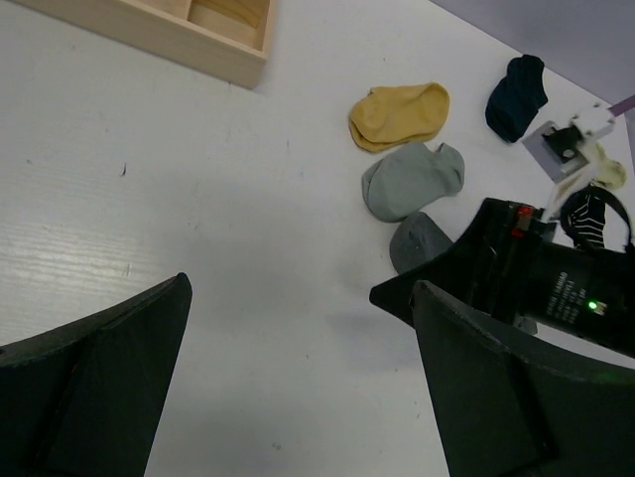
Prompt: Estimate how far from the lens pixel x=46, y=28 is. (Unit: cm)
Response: 33.8 cm.

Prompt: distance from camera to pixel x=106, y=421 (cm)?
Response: 9.2 cm.

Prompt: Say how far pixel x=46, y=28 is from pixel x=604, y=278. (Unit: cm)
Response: 47.5 cm.

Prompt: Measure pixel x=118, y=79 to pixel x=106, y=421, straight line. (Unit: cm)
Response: 35.3 cm.

